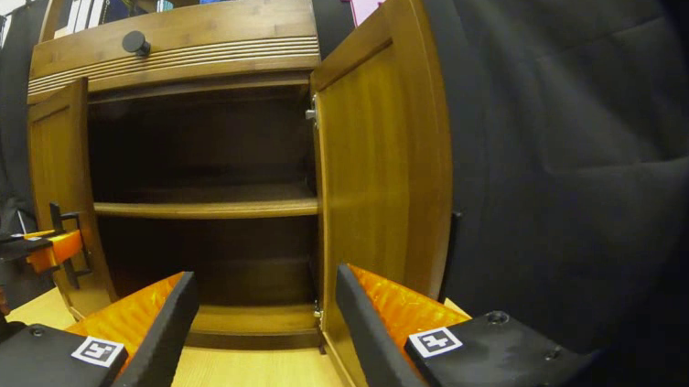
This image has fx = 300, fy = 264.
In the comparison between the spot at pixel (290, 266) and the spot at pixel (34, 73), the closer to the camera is the spot at pixel (34, 73).
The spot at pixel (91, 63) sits 0.299 m from the camera.
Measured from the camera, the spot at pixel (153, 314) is 0.090 m away.
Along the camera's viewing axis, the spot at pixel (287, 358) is 0.533 m out.
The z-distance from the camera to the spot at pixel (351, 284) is 0.136 m.
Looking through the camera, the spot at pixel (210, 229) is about 0.791 m away.
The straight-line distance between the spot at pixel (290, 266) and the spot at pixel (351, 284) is 0.787 m.
